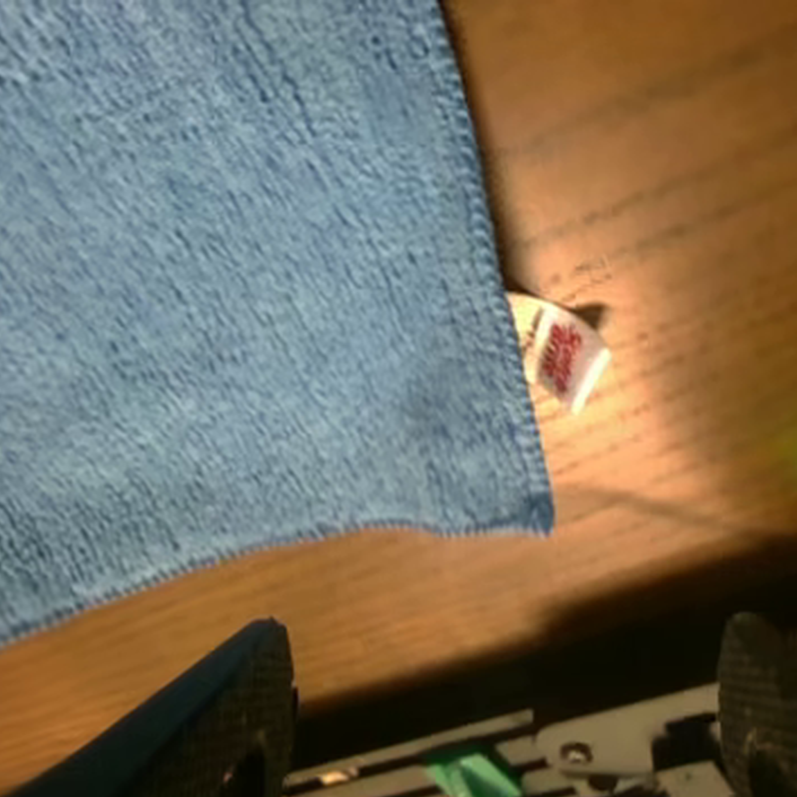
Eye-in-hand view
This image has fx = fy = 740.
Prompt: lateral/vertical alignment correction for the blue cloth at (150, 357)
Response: Left: 80 mm, up: 11 mm.

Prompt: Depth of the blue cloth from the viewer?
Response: 168 mm.

